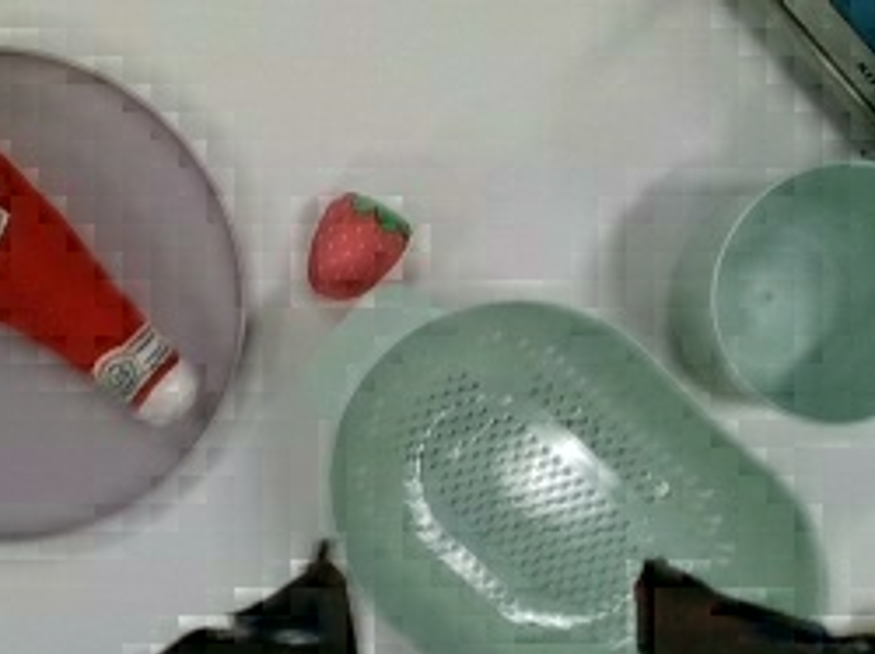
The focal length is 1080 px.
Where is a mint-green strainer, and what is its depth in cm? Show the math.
Position in the image: (537, 466)
Endpoints: (425, 648), (671, 380)
Apparent size = √((671 - 425)² + (648 - 380)²) = 364 px
True size ≈ 17.9 cm
Distance from the camera = focal length × true size / apparent size = 1080 × 17.9 / 364 = 53.1 cm
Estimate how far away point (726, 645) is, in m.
0.15
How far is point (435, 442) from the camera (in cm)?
55.7
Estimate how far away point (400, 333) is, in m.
0.58
